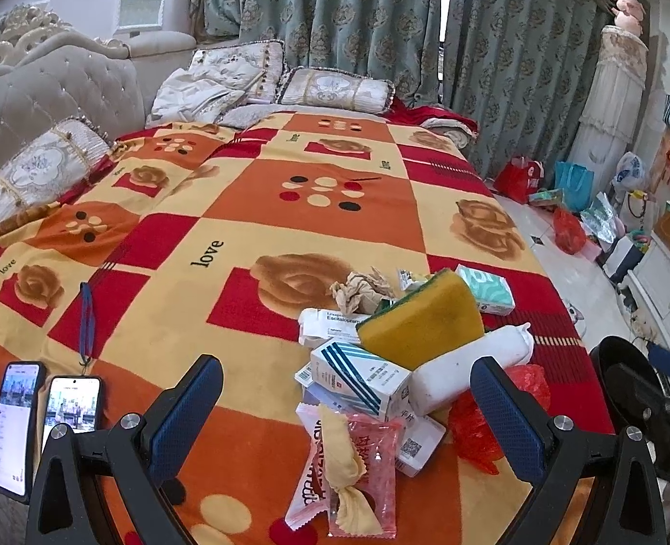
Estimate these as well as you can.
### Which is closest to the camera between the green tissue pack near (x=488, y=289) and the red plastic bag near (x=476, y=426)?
The red plastic bag.

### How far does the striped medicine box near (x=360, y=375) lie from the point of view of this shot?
Approx. 19.0 cm.

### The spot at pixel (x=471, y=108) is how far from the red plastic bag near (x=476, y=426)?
Approx. 224.9 cm.

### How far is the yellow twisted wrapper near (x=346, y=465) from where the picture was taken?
Approx. 15.3 cm.

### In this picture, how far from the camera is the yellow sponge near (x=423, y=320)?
Approx. 21.7 cm.

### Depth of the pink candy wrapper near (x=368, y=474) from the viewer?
Approx. 16.7 cm.

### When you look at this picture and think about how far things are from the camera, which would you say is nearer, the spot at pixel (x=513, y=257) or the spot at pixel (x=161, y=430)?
The spot at pixel (x=161, y=430).

